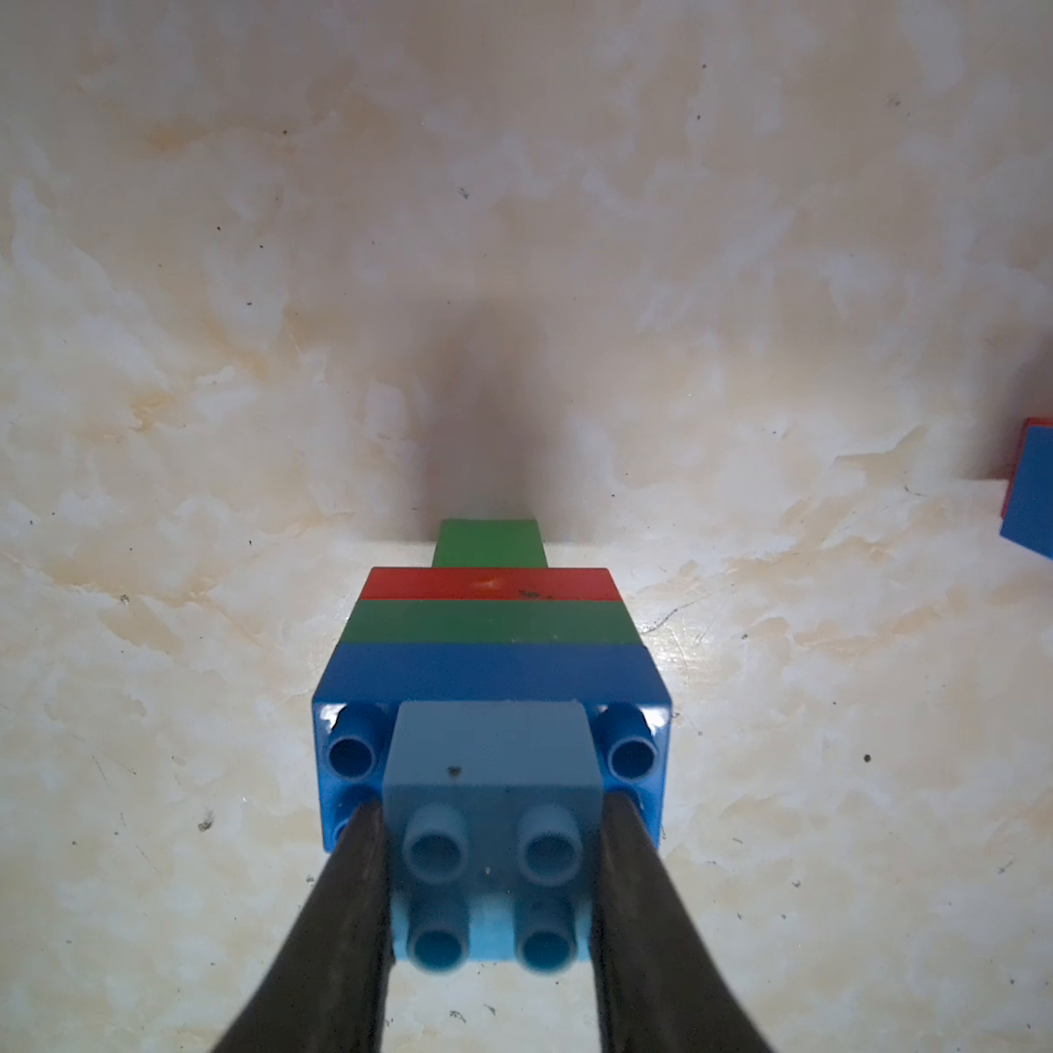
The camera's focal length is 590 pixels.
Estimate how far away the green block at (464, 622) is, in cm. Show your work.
True size ≈ 6.2 cm
Edges: (347, 622), (632, 622)
Size in the image = 632 − 347 = 285 px
Distance from the camera = focal length × true size / size in the image = 590 × 6.2 / 285 = 12.8 cm
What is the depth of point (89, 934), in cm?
24.1
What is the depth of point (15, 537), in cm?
19.5
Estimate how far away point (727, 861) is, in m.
0.232
